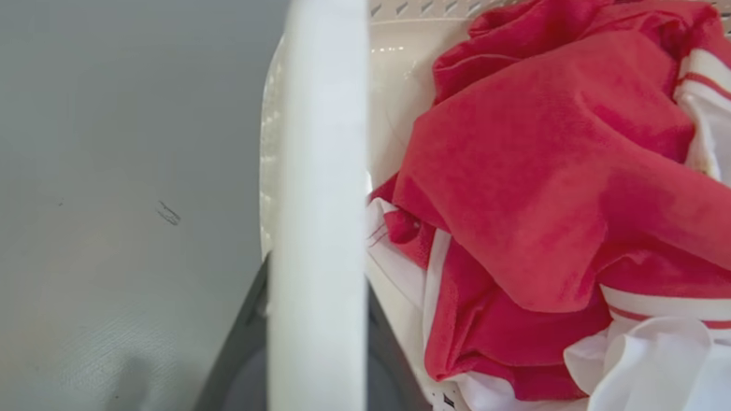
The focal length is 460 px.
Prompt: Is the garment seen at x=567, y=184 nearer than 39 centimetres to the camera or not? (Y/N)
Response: Y

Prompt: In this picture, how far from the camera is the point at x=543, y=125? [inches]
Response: 6.4 inches

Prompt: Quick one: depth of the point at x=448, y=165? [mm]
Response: 176 millimetres

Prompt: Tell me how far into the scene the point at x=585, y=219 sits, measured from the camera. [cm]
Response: 17.1 centimetres

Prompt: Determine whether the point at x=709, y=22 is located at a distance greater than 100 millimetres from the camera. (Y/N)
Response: Y

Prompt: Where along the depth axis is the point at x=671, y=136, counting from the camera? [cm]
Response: 17.9 centimetres

